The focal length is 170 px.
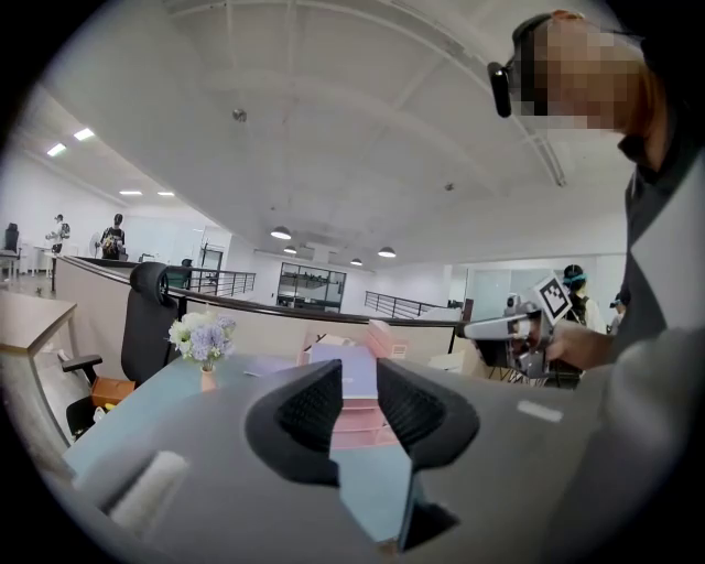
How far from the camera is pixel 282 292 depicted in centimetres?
673.0

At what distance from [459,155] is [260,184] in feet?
13.76

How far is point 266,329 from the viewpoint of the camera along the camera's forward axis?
0.76 meters

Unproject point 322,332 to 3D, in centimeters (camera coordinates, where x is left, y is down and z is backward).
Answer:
(17.2, 28.7, -84.6)

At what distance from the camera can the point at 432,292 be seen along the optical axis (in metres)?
4.79

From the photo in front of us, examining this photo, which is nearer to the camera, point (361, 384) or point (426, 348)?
point (361, 384)

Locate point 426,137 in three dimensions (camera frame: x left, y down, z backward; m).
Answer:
(-1.110, -2.173, -1.968)

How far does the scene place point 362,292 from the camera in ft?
23.88

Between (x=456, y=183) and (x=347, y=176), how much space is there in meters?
2.26

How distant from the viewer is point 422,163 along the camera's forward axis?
2.53 meters

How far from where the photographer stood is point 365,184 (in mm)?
3342

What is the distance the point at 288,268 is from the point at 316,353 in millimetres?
7013

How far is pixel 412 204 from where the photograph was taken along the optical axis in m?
3.79

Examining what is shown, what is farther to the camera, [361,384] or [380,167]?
[380,167]

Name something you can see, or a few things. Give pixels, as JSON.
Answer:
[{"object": "organizer", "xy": [356, 424]}]

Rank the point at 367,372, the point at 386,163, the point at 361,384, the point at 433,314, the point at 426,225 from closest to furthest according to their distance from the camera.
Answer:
the point at 361,384, the point at 367,372, the point at 386,163, the point at 433,314, the point at 426,225

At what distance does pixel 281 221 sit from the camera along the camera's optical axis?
16.969 feet

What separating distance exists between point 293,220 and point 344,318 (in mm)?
5131
